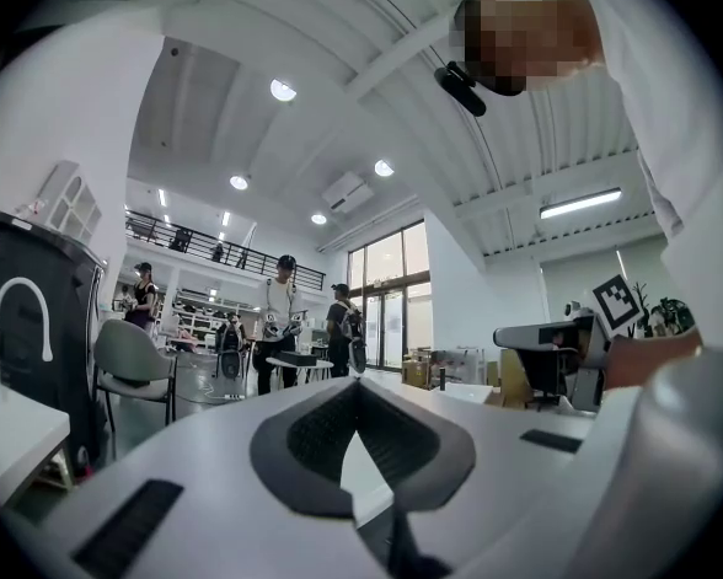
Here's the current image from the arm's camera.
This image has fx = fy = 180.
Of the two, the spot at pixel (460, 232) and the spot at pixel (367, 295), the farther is the spot at pixel (367, 295).
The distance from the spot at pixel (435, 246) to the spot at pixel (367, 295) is 2.61 meters.
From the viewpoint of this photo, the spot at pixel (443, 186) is 1.97 meters away.
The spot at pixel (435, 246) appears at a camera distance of 4.53 meters.
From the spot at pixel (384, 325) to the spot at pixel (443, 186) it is 4.03 meters.
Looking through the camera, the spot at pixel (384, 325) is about 5.28 meters away.
